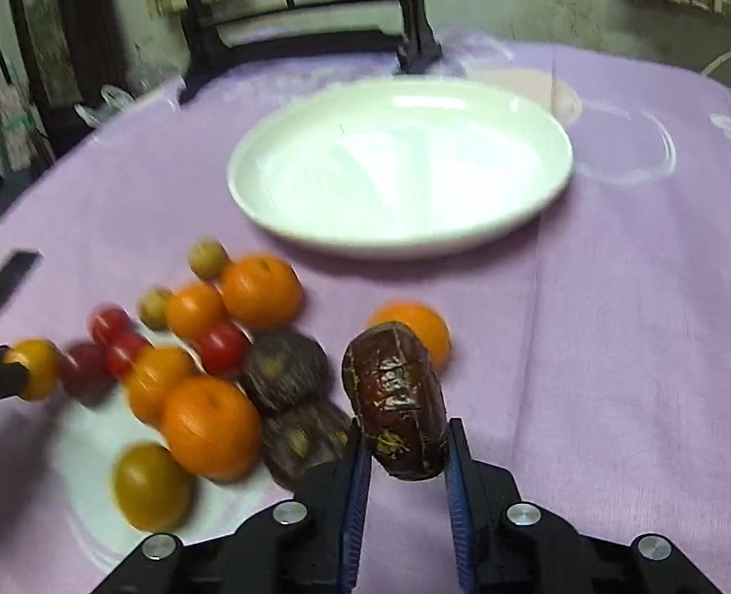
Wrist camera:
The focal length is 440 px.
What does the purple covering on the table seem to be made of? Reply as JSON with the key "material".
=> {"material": "fabric"}
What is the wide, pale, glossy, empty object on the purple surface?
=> A plate
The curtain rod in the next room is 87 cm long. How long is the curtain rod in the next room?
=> 87 cm
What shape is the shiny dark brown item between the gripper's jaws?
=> It is oblong with rounded ends.
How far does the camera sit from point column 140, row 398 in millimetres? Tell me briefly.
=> Roughly 188mm.
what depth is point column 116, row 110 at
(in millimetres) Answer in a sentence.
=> The depth is 1108mm.
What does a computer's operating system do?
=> It manages the computer's hardware and lets other programs run.
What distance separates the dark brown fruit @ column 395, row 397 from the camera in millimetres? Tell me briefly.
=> 96mm from the camera.
